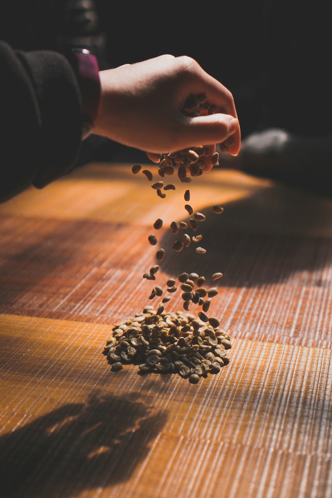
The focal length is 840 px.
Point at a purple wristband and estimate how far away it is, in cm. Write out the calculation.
Position in the image: (87, 87)
Endpoints: (84, 48), (91, 133)
Apparent span = √((91 - 84)² + (133 - 48)²) = 85 px
Real span ≈ 6.3 cm
Depth = focal length · real span / apparent span = 840 · 6.3 / 85 = 62.3 cm
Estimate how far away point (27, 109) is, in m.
0.579
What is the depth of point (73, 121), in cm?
60.0
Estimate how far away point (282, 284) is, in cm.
81.2
